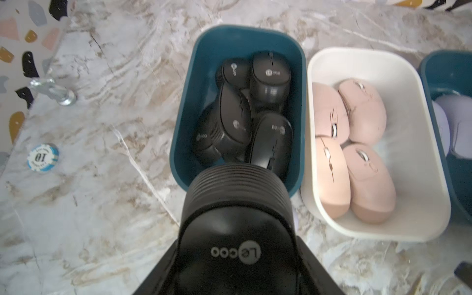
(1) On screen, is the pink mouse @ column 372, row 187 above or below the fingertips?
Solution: In the frame, the pink mouse @ column 372, row 187 is above the fingertips.
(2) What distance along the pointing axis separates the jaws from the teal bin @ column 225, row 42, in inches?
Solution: Roughly 9.8 inches ahead of the tips.
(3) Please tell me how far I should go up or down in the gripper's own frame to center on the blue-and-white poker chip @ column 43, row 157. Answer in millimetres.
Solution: The TCP, moving up or down in gripper coordinates to center on the blue-and-white poker chip @ column 43, row 157, needs to go 33 millimetres down.
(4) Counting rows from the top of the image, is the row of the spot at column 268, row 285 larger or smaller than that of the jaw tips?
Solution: The row number is larger for the spot at column 268, row 285.
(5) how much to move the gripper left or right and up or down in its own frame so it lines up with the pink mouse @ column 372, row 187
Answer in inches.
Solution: The in-plane displacement from the gripper axis to the pink mouse @ column 372, row 187 amounts to 7.5 inches right and 2.1 inches down.
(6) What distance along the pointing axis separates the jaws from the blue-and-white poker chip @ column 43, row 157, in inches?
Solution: Roughly 6.5 inches ahead of the tips.
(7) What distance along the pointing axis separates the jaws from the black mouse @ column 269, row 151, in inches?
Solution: Roughly 5.2 inches ahead of the tips.
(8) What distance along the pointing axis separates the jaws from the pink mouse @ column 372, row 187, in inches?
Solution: Roughly 4.7 inches ahead of the tips.
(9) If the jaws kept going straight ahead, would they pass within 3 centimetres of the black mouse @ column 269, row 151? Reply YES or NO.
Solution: NO
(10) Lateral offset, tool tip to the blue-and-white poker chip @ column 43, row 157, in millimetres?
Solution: For the blue-and-white poker chip @ column 43, row 157: 296 millimetres left.
